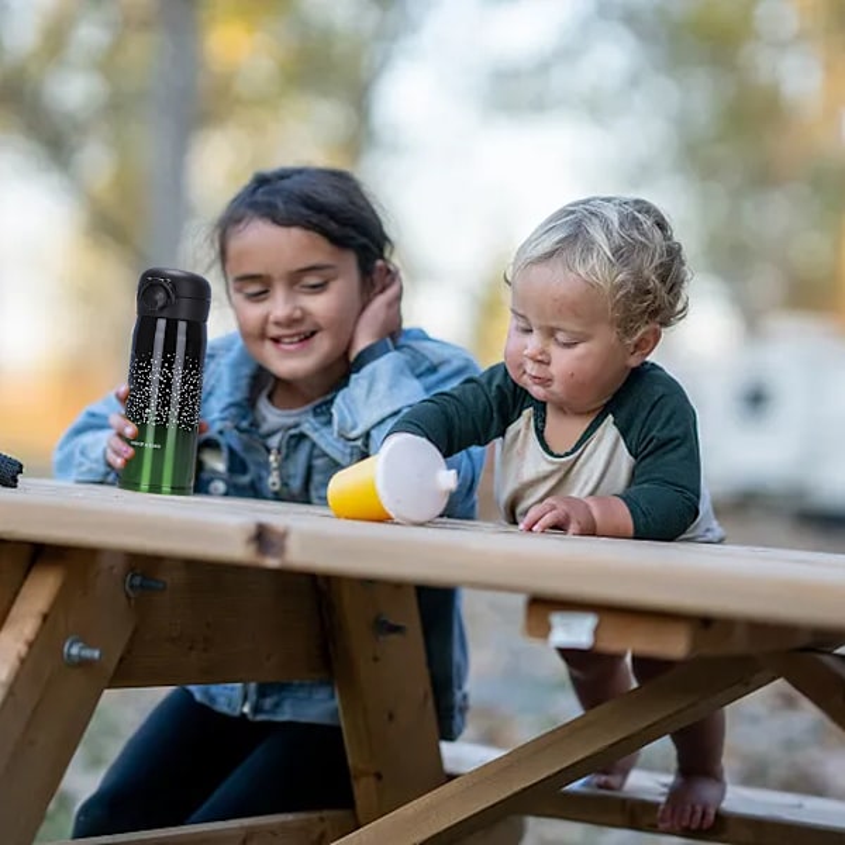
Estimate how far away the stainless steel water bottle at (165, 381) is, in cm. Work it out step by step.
Edges: (175, 270), (155, 494)
Physical size ≈ 31.8 cm
Apparent size = √((175 - 155)² + (494 - 270)²) = 225 px
Focal length ≈ 2990 px
Distance = focal length · physical size / apparent size = 2990 · 31.8 / 225 = 422.6 cm
